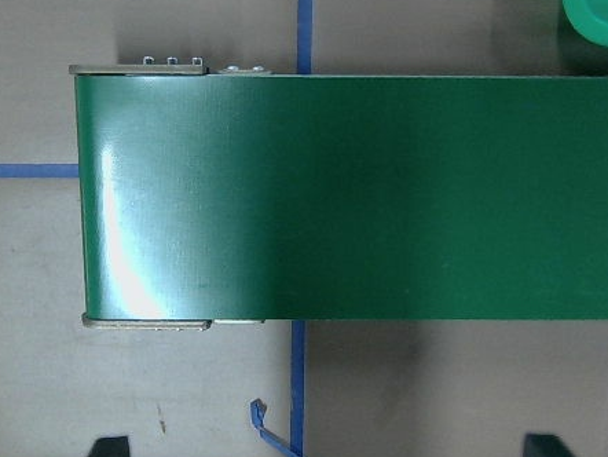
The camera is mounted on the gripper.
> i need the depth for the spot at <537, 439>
approximately 14.3 centimetres
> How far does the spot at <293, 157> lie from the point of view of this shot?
approximately 37.7 centimetres
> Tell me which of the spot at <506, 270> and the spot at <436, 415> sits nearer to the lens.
the spot at <506, 270>
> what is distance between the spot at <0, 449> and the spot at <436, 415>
approximately 33.3 centimetres
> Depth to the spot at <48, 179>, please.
approximately 44.5 centimetres
